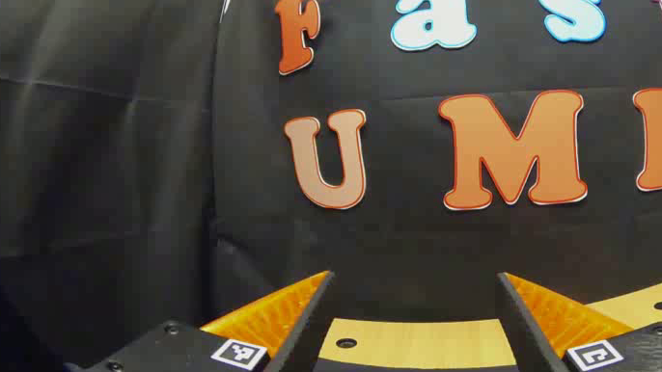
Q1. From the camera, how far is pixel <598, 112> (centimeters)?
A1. 56.9

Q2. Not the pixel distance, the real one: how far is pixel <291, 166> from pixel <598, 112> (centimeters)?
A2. 93.6

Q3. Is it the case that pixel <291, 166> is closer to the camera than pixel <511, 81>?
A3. Nope

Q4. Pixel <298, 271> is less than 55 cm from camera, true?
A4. Nope

